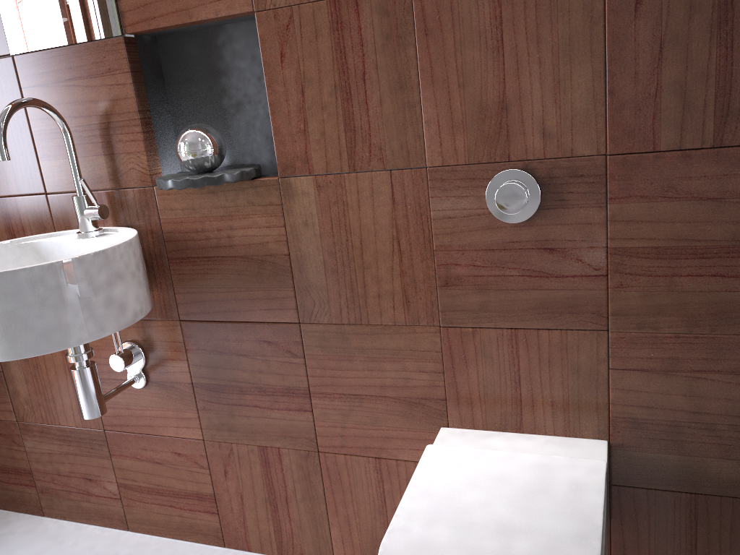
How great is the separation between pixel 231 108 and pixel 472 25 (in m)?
0.59

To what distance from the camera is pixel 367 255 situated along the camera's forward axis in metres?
1.30

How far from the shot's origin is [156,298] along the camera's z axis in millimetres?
1516

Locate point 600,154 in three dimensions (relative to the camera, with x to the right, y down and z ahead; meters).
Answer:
(0.39, -0.21, 1.09)

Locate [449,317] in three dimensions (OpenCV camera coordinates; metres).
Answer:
(0.16, 0.08, 1.27)

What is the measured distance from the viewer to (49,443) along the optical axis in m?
1.80

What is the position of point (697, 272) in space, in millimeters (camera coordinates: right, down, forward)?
(551, -9, 1080)

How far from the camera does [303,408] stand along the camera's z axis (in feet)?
4.79

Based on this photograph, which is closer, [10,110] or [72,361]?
[10,110]

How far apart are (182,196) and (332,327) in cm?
44

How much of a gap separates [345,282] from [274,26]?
52cm

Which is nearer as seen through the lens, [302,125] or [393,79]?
[393,79]

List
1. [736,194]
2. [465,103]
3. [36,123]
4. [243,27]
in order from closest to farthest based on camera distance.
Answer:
[736,194]
[465,103]
[243,27]
[36,123]

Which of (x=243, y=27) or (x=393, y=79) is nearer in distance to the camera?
(x=393, y=79)

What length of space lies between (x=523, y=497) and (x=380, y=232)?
55 centimetres

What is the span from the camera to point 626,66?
1.03 m

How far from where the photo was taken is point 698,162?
1.03m

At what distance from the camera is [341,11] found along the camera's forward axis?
1.17 metres

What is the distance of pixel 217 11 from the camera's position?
126 cm

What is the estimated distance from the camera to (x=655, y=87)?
1.02 meters

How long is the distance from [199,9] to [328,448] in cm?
97

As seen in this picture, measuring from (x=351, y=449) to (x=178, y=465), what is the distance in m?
0.50

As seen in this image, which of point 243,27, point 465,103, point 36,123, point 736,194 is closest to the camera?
point 736,194
